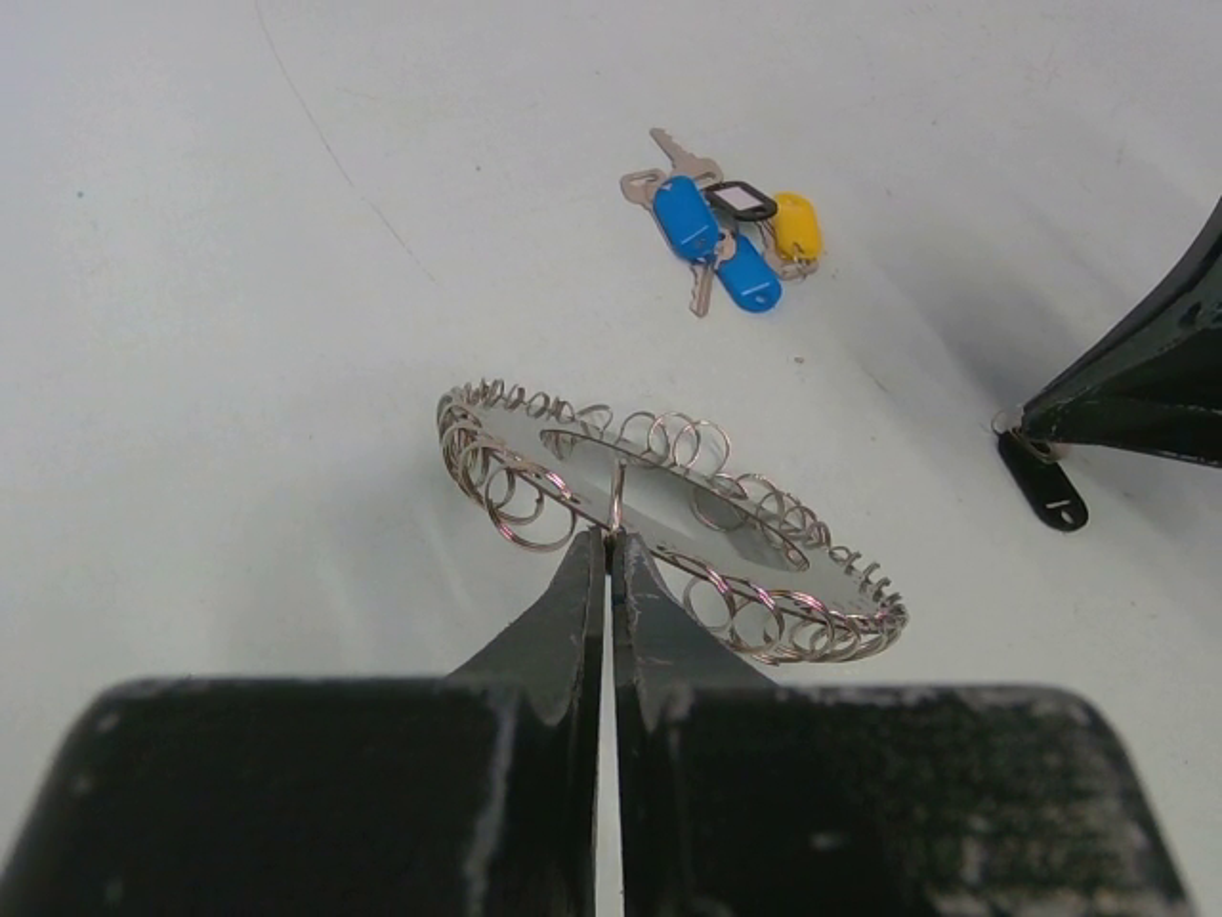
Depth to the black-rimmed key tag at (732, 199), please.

The depth is 35.7 cm.

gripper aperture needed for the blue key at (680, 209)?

Something like 2.3 cm.

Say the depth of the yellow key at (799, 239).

Looks like 35.0 cm.

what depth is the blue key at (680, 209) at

Close to 34.7 cm.

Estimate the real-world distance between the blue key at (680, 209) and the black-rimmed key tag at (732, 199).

~2.9 cm

